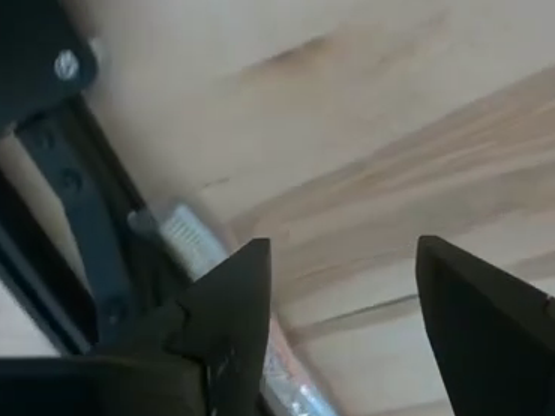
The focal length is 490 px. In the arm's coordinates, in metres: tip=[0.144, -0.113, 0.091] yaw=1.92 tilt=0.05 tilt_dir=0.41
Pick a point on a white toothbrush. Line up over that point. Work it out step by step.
White toothbrush: at (186, 239)
Where the gripper would land: (328, 120)
Error right in the image: about -0.064 m
Error up in the image: about -0.054 m
Image right, in the arm's axes = (cos(yaw), sin(yaw)) = (cos(1.92), sin(1.92)) = (-0.342, 0.940)
Image up, in the arm's axes = (-sin(yaw), cos(yaw)) = (-0.940, -0.342)
Move = error right * image right + error up * image up = -0.064 * (-0.342, 0.940) + (-0.054) * (-0.940, -0.342) = (0.073, -0.042) m
New position = tip + move = (0.144, -0.113) + (0.073, -0.042) = (0.217, -0.155) m
Distance to move = sqrt(0.073^2 + (-0.042)^2) = 0.084 m
Lined up before the move (within 0.02 m)? 0.084 >= 0.02, so no
